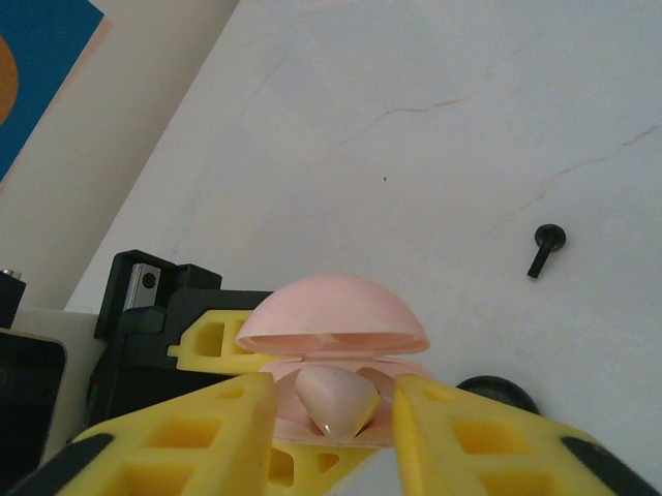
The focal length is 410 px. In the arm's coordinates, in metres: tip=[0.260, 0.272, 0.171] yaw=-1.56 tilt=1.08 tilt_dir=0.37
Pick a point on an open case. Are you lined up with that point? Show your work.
Open case: at (331, 321)
Spot straight below the gripper: (334, 393)
Offset right in the picture ≈ 0.006 m
Offset up in the picture ≈ 0.013 m
Picture right, in the arm's axes = (cos(yaw), sin(yaw)) = (cos(-1.56), sin(-1.56)) = (0.011, -1.000)
Picture up, in the arm's axes = (-sin(yaw), cos(yaw)) = (1.000, 0.011)
Move = offset right × picture right + offset up × picture up = 0.006 × (0.011, -1.000) + 0.013 × (1.000, 0.011) = (0.013, -0.006) m
New position = tip + move = (0.260, 0.272) + (0.013, -0.006) = (0.273, 0.266) m
Length of the move = √(0.013² + (-0.006)²) = 0.014 m
Lined up (within 0.02 m)? 0.014 < 0.02, so yes
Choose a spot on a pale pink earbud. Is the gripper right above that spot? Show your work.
Pale pink earbud: at (336, 400)
Spot straight below the gripper: (334, 393)
Offset right in the picture ≈ 0.002 m
Offset up in the picture ≈ -0.002 m
Picture right, in the arm's axes = (cos(yaw), sin(yaw)) = (cos(-1.56), sin(-1.56)) = (0.011, -1.000)
Picture up, in the arm's axes = (-sin(yaw), cos(yaw)) = (1.000, 0.011)
Move = offset right × picture right + offset up × picture up = 0.002 × (0.011, -1.000) + (-0.002) × (1.000, 0.011) = (-0.002, -0.002) m
New position = tip + move = (0.260, 0.272) + (-0.002, -0.002) = (0.258, 0.270) m
Length of the move = √((-0.002)² + (-0.002)²) = 0.003 m
Lined up (within 0.02 m)? 0.003 < 0.02, so yes
